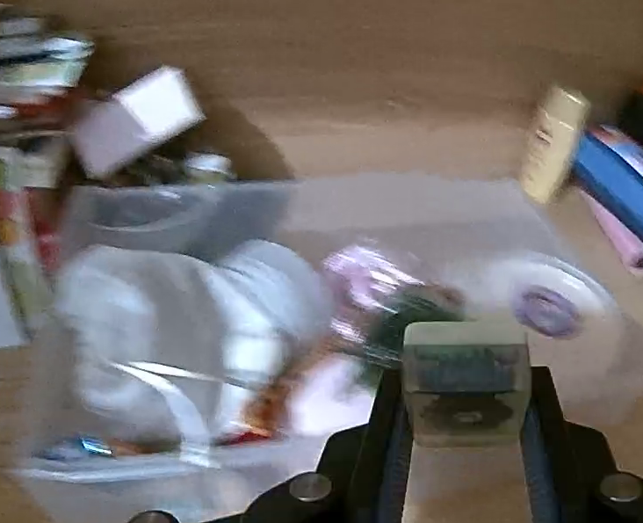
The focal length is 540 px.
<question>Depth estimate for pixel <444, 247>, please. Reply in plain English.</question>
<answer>About 0.311 m from the camera.</answer>
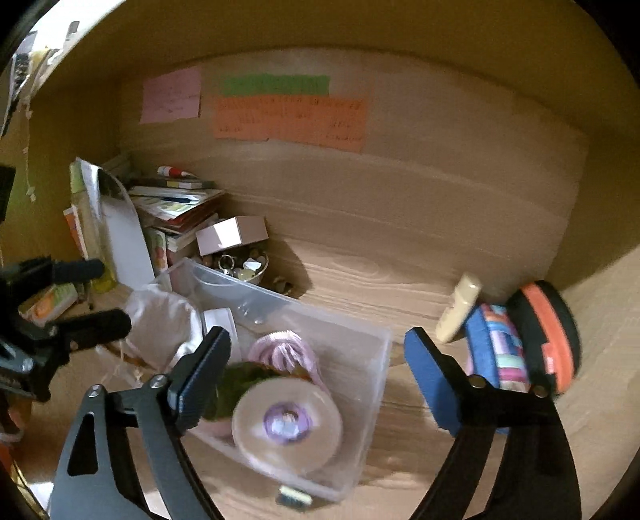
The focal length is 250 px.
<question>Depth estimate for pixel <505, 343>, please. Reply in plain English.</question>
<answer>About 0.211 m from the camera.</answer>
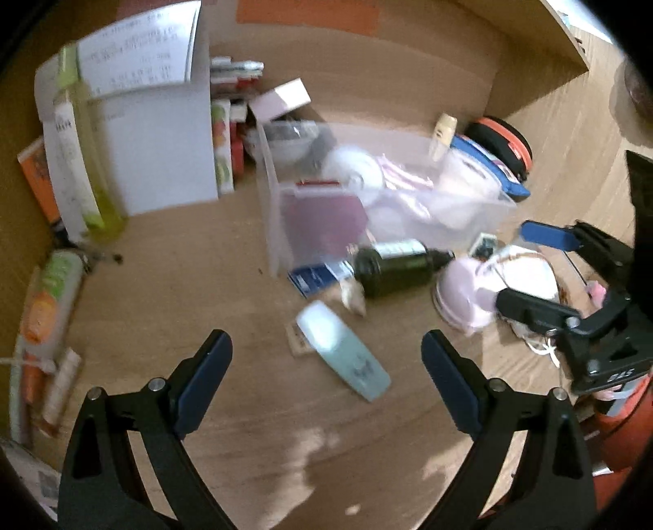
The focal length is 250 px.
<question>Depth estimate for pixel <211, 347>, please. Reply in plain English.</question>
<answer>About 0.086 m from the camera.</answer>
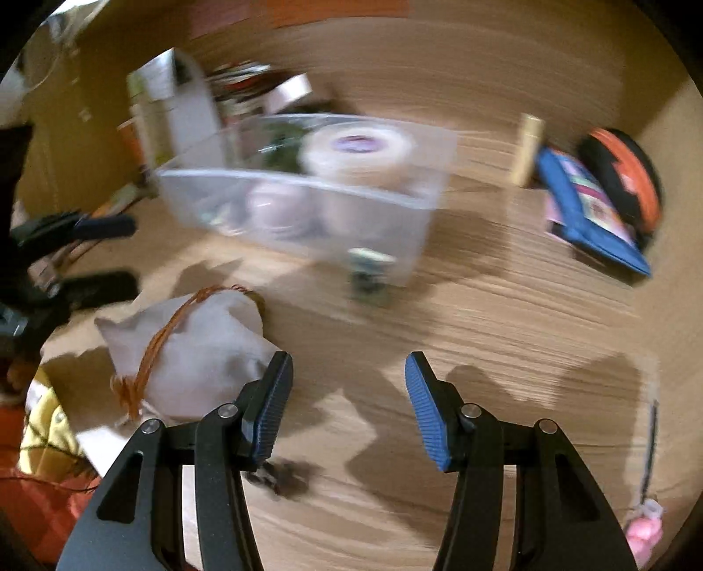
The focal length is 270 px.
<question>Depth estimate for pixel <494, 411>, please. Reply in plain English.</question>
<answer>About 0.126 m from the camera.</answer>
